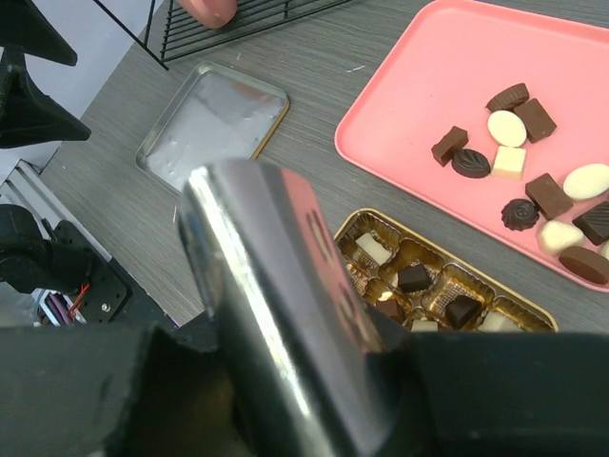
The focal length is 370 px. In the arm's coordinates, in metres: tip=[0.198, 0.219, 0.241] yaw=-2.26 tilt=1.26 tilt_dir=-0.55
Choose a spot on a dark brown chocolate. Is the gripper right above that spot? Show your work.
Dark brown chocolate: pixel (546, 194)
Spot straight below the gripper: (397, 327)
Error right in the picture: about 0.136 m
Error up in the picture: about 0.101 m
Picture right, in the arm's axes = (cos(yaw), sin(yaw)) = (cos(-2.26), sin(-2.26)) = (-0.636, -0.772)
Picture up, in the arm's axes = (-sin(yaw), cos(yaw)) = (0.772, -0.636)
Move = error right * picture right + error up * picture up = 0.136 * (-0.636, -0.772) + 0.101 * (0.772, -0.636) = (-0.009, -0.169) m
Target = tip + move = (0.198, 0.219) + (-0.009, -0.169) = (0.189, 0.050) m
Distance to move = sqrt((-0.009)^2 + (-0.169)^2) = 0.169 m
Lined up (within 0.02 m)? 0.169 >= 0.02, so no
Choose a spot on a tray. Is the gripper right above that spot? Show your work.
Tray: pixel (463, 49)
Spot straight below the gripper: (397, 327)
Error right in the picture: about 0.096 m
Error up in the picture: about 0.283 m
Picture right, in the arm's axes = (cos(yaw), sin(yaw)) = (cos(-2.26), sin(-2.26)) = (-0.636, -0.772)
Picture up, in the arm's axes = (-sin(yaw), cos(yaw)) = (0.772, -0.636)
Move = error right * picture right + error up * picture up = 0.096 * (-0.636, -0.772) + 0.283 * (0.772, -0.636) = (0.157, -0.254) m
Target = tip + move = (0.198, 0.219) + (0.157, -0.254) = (0.355, -0.035) m
Distance to move = sqrt(0.157^2 + (-0.254)^2) = 0.299 m
Lined up (within 0.02 m)? 0.299 >= 0.02, so no
